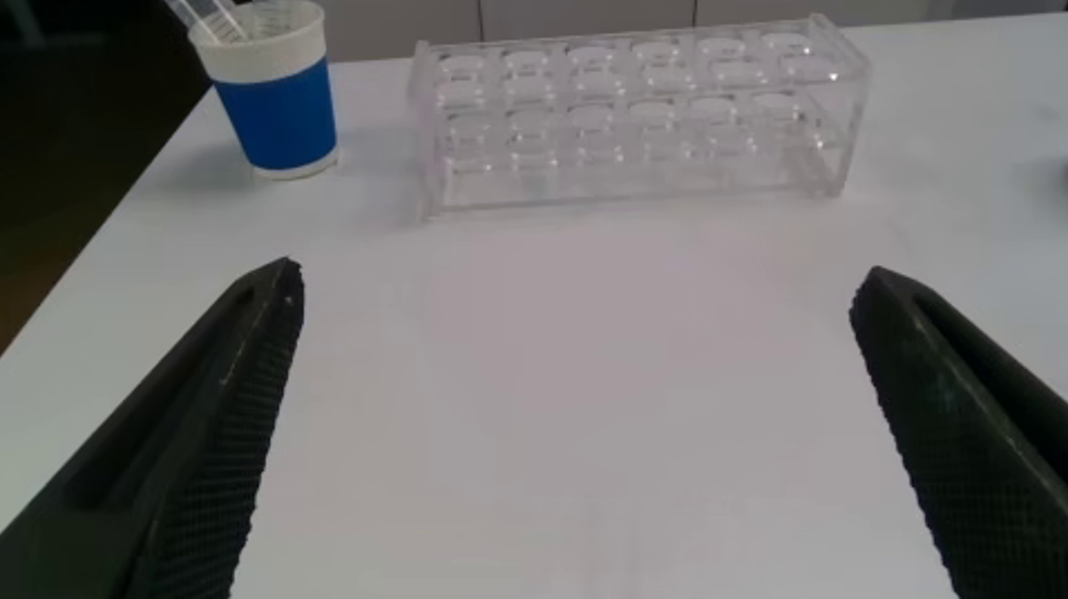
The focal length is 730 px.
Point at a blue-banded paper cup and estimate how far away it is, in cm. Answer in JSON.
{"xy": [267, 72], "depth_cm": 40.8}
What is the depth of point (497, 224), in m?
0.406
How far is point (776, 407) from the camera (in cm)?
29.0
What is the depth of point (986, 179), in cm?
40.7
